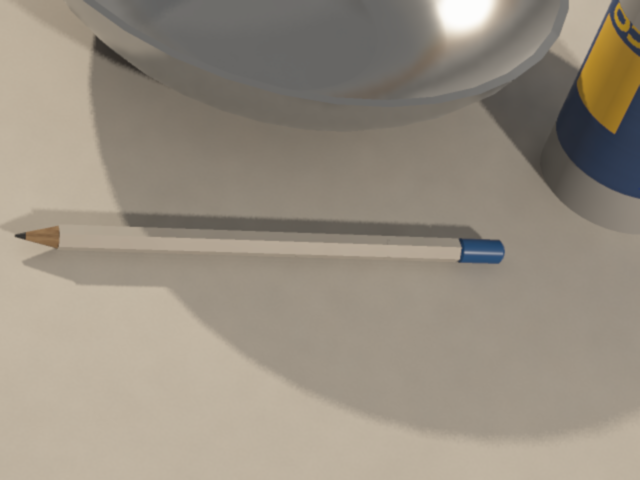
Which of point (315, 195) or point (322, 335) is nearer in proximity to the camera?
point (322, 335)

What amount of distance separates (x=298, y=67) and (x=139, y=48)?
8.3 centimetres

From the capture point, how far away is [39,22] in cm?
52.7

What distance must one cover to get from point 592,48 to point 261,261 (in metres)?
0.124

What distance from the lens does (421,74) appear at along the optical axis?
54.6 centimetres

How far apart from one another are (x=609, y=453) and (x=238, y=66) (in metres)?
0.171

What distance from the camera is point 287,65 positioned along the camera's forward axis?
21.17 inches

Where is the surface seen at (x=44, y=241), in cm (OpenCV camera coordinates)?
(-7.5, 0.0, 45.5)

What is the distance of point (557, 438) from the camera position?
0.458 m

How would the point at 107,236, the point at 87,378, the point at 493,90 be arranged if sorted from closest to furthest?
1. the point at 87,378
2. the point at 107,236
3. the point at 493,90

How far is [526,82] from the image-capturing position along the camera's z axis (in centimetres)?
57.2

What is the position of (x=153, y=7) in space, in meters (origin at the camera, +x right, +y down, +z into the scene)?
(-0.054, -0.075, 0.541)

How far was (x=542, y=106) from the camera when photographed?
0.565m

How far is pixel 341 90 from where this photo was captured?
1.757 ft

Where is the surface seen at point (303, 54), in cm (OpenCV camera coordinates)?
(-0.5, -6.0, 54.4)

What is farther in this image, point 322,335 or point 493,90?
point 493,90

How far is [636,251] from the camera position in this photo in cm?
52.3

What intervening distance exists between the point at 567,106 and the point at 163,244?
5.58 inches

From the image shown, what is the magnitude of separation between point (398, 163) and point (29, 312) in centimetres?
13.7

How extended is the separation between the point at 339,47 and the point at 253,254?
105 millimetres

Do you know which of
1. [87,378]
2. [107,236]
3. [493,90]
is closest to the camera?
[87,378]

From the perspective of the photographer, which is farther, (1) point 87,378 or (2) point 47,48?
(2) point 47,48

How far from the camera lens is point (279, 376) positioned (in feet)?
1.469
